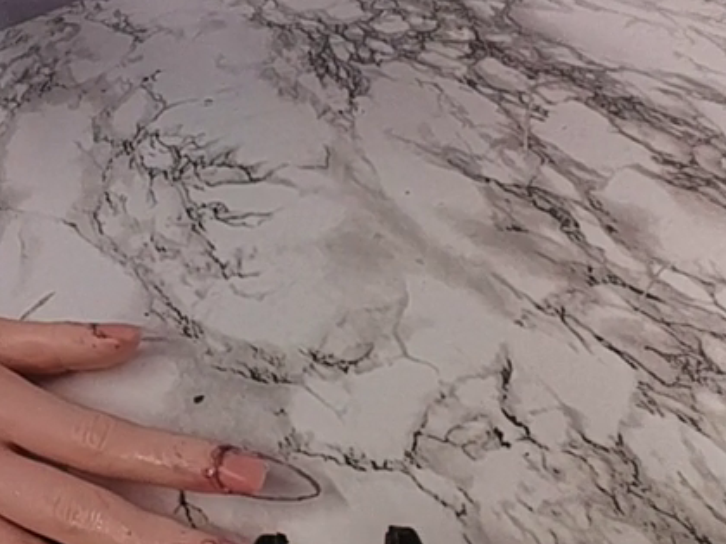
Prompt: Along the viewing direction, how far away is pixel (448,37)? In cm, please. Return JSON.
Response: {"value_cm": 33.3}

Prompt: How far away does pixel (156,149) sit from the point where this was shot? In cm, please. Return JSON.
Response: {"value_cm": 26.7}

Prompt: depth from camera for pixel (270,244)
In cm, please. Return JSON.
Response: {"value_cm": 21.4}

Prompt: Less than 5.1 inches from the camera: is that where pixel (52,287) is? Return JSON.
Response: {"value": false}

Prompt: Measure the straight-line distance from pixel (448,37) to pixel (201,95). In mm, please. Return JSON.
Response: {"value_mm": 148}

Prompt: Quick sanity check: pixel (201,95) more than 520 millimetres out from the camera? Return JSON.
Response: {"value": false}

